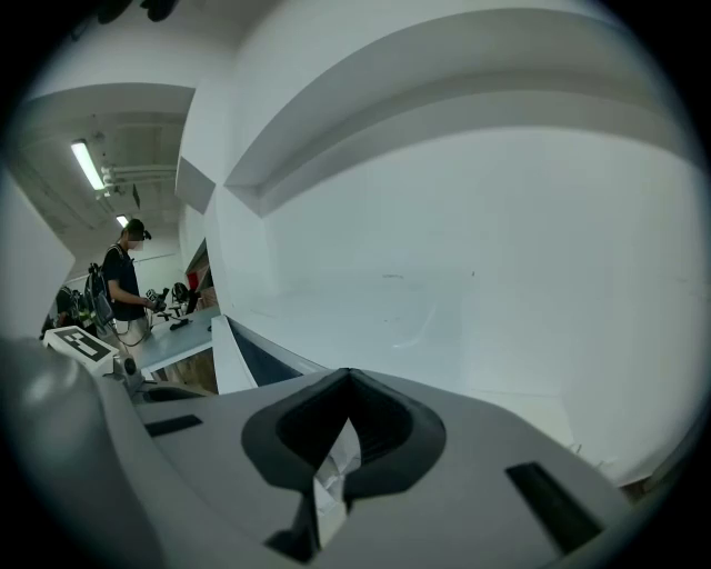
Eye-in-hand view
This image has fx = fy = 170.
[request] Tell me how much more distant the spot at pixel column 340, row 209 is than the spot at pixel column 421, row 249.
1. 0.090m
2. 0.062m
[reply] 1
[request] camera to the spot at pixel column 238, row 270 distance pls
1. 0.287m
2. 0.608m
3. 1.285m
4. 0.136m
[reply] 2
[request] I'm checking: the spot at pixel column 496, row 189 further than 0.12m from the camera?
1. Yes
2. No
[reply] 1
[request] Which of the spot at pixel column 428, row 185 and the spot at pixel column 248, row 227 is at the greater distance from the camera?
1. the spot at pixel column 248, row 227
2. the spot at pixel column 428, row 185
[reply] 1
[request] I want to know how far the spot at pixel column 406, row 148 is from the camera.
1. 0.302m
2. 0.439m
[reply] 1
